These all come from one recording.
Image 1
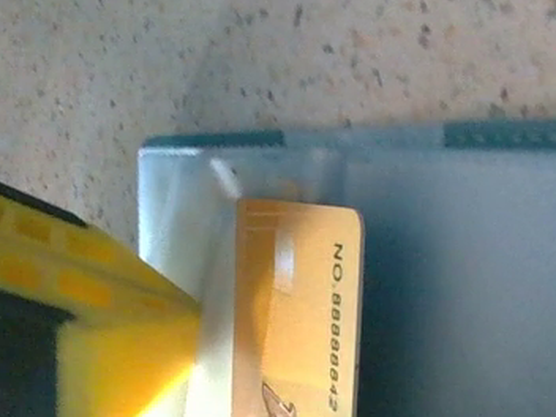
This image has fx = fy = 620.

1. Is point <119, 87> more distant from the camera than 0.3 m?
No.
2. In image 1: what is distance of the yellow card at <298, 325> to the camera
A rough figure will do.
Close to 0.10 m.
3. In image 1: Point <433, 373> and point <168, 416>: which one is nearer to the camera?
Pretty sure it's point <433, 373>.
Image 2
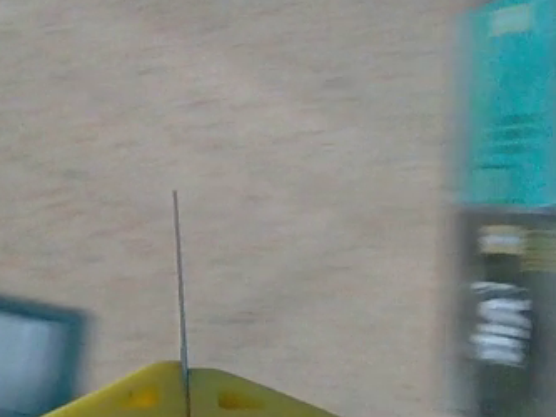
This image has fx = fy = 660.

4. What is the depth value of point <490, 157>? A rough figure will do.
Roughly 0.28 m from the viewpoint.
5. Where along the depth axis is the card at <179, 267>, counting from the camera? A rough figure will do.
It's about 0.29 m away.
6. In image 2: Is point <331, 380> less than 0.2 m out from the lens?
No.
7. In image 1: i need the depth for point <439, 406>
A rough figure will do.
Around 0.10 m.
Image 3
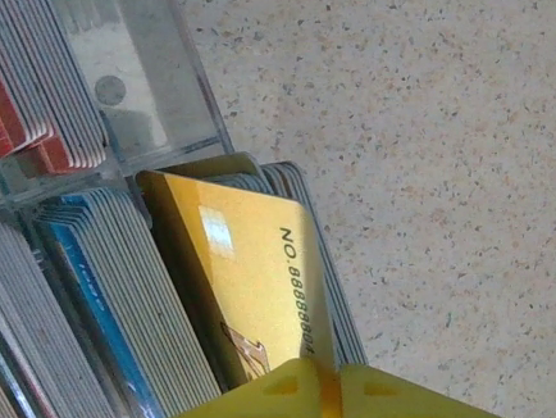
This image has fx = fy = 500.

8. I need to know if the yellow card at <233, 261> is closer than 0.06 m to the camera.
No.
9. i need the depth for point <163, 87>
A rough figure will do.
Estimated at 0.20 m.
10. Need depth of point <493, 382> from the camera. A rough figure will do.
About 0.27 m.
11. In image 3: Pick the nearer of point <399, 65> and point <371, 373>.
point <371, 373>
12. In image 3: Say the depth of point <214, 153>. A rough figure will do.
It's 0.21 m away.
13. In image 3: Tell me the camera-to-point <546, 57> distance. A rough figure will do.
It's roughly 0.26 m from the lens.
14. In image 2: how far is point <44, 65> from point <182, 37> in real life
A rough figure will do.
Estimated: 0.07 m.
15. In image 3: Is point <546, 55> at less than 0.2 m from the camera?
No.
